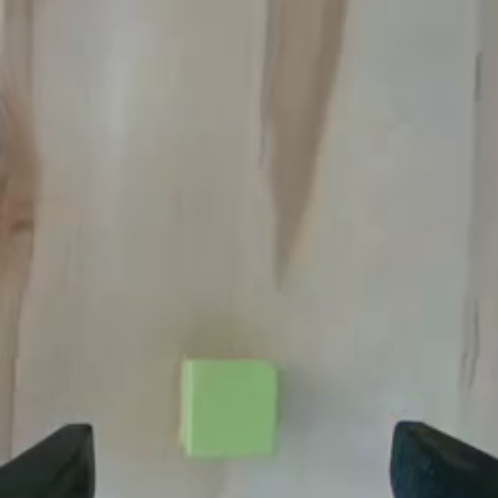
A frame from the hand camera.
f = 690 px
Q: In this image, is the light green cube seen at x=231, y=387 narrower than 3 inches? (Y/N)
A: Y
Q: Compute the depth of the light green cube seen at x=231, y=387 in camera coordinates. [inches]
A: About 9.8 inches
